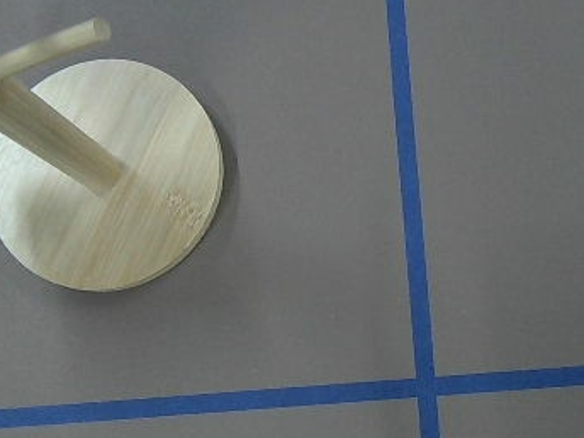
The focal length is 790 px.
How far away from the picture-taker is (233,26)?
459 mm

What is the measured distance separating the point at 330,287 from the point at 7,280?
0.176 m

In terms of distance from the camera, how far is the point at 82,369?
1.414 feet

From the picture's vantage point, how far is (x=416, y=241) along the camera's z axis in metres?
0.416

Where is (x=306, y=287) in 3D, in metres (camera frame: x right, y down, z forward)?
(0.008, 0.037, 0.420)

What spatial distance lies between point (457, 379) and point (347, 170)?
0.415 ft

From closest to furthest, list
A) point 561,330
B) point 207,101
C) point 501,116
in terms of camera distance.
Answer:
point 561,330 → point 501,116 → point 207,101

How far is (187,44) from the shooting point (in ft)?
1.512

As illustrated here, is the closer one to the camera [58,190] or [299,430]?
[299,430]

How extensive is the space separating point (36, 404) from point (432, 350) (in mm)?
211

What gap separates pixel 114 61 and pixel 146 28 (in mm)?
32

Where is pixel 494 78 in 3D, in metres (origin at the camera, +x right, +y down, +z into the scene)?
(0.111, -0.077, 0.428)

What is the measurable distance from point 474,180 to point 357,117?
7.3cm

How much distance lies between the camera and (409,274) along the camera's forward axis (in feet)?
1.355

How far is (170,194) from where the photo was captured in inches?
16.88

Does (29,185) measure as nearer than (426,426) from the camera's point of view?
No

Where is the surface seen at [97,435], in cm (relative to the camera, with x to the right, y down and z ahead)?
(-10.1, 11.4, 42.2)

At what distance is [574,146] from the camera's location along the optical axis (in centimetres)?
41.3

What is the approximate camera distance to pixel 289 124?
0.441 meters

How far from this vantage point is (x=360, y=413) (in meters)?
0.402

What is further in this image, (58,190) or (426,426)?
(58,190)

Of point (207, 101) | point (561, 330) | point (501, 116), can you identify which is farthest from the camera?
point (207, 101)

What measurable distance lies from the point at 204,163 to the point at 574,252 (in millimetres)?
201
